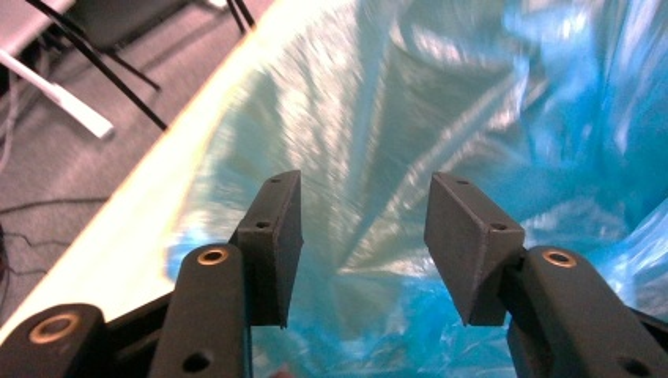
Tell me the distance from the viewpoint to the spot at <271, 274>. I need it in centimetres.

About 8 centimetres from the camera.

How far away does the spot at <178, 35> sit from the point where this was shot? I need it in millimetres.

The camera is 1472 millimetres from the spot at <178, 35>.

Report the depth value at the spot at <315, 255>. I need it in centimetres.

Around 30 centimetres.

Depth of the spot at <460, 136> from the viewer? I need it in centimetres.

Close to 32 centimetres.

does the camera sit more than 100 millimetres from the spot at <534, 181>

yes

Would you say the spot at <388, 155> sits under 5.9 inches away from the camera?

no

